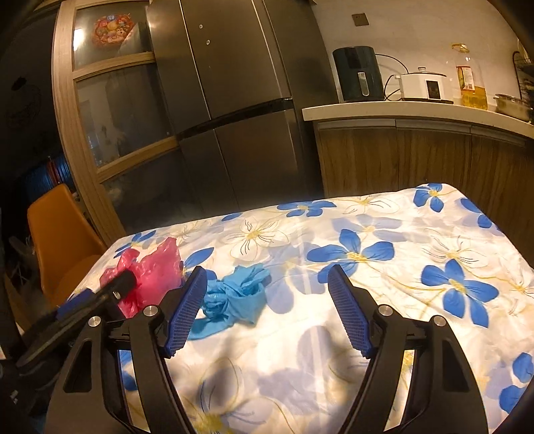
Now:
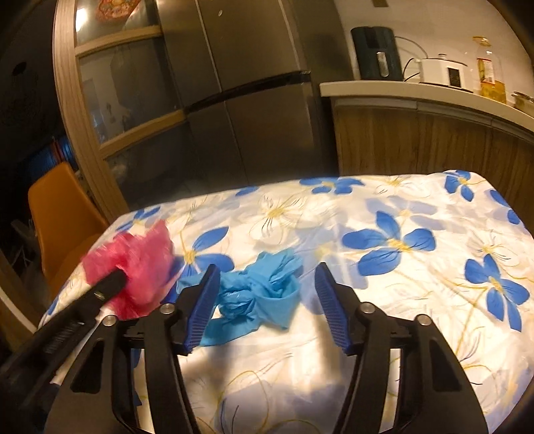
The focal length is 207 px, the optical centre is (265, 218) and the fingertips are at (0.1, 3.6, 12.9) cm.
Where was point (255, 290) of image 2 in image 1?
[228, 293]
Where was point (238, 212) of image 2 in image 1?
[222, 235]
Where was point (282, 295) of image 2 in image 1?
[250, 297]
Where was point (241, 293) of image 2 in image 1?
[217, 294]
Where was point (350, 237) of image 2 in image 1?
[314, 253]
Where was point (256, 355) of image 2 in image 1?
[230, 345]
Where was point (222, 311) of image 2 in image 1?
[205, 312]
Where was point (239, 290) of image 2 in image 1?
[216, 292]
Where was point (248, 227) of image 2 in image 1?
[230, 247]
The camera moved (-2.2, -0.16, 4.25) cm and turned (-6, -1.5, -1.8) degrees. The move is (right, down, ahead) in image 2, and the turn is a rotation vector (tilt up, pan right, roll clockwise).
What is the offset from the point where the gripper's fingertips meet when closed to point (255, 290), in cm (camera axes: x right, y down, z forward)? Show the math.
In image 1: (228, 293)
Lens distortion: too large to triangulate
Depth by eye ~ 12.4 cm
Right of the camera ~ -0.6 cm
Down from the camera ~ 4.5 cm
Offset = (right, down, depth) - fingertips = (-0.6, 4.5, 12.4) - (0.1, 3.6, 12.9) = (-0.7, 0.9, -0.5) cm
Is that point where the fingertips would close? yes
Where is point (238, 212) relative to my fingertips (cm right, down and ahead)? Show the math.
In image 1: (222, 235)
Lens distortion: too large to triangulate
Depth by eye ~ 27.2 cm
Right of the camera = (x - centre x) * depth / focal length = (238 - 265) * 27.2 / 207 = -3.5 cm
Down from the camera = (y - centre y) * depth / focal length = (212 - 218) * 27.2 / 207 = -0.8 cm
Offset = (right, down, depth) - fingertips = (-3.5, -0.8, 27.2) - (0.1, 3.6, 12.9) = (-3.6, -4.4, 14.3) cm
Is that point where the fingertips would close? no
